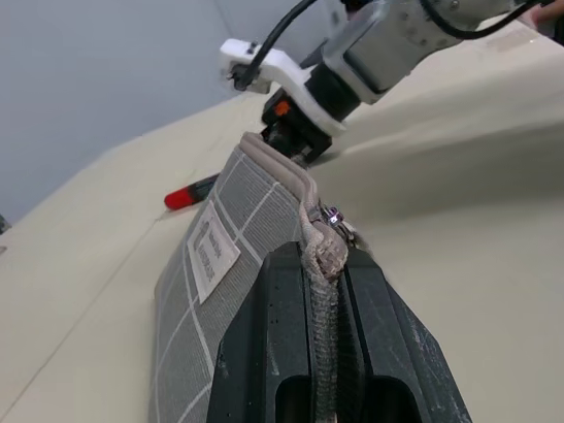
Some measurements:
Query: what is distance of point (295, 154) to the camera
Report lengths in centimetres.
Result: That's 33.3 centimetres.
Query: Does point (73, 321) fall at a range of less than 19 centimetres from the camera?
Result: No.
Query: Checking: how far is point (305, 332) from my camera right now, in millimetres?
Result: Around 65 millimetres.
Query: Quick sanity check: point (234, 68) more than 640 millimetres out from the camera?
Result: No.
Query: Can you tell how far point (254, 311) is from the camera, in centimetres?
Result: That's 7.1 centimetres.
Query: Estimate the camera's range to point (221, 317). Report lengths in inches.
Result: Depth: 5.8 inches.
